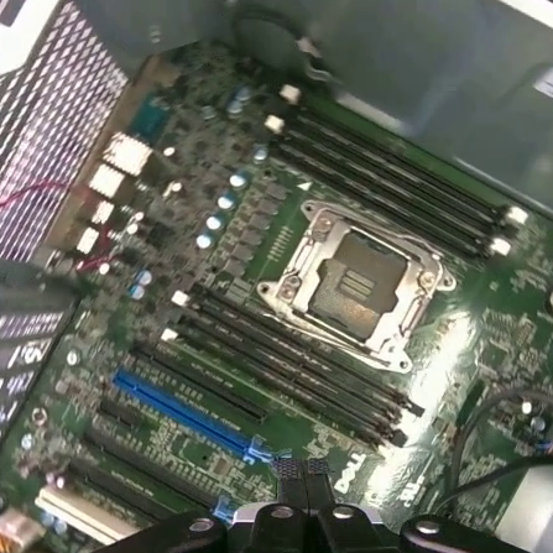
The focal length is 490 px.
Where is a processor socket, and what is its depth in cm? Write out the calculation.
Location: (359, 282)
Endpoints: (294, 253), (421, 315)
Size in the image = sqrt((421 - 294)**2 + (315 - 253)**2) = 141 px
Physical size ~ 8.5 cm
Depth = focal length * physical size / size in the image = 490 * 8.5 / 141 = 29.5 cm
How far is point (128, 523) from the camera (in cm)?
29.8
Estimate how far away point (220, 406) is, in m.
0.296
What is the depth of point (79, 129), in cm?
24.6
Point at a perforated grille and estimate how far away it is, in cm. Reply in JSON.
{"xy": [43, 115], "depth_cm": 21.3}
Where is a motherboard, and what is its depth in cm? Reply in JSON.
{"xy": [304, 288], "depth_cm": 29.0}
